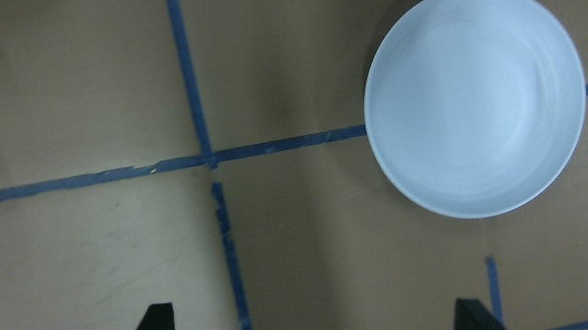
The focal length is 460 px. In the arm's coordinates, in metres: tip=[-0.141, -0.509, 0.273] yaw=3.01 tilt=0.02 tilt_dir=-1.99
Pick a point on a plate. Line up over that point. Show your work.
Plate: at (475, 95)
Where the gripper would land: (288, 183)
Offset right in the image ≈ 0.173 m
Offset up in the image ≈ 0.079 m
Image right, in the arm's axes = (cos(yaw), sin(yaw)) = (cos(3.01), sin(3.01)) = (-0.991, 0.131)
Image up, in the arm's axes = (-sin(yaw), cos(yaw)) = (-0.131, -0.991)
Move = offset right × image right + offset up × image up = 0.173 × (-0.991, 0.131) + 0.079 × (-0.131, -0.991) = (-0.182, -0.056) m
Goal = tip + move = (-0.141, -0.509) + (-0.182, -0.056) = (-0.323, -0.565) m
Distance to move = √((-0.182)² + (-0.056)²) = 0.190 m
Lined up before moving (within 0.02 m)? 0.190 ≥ 0.02, so no
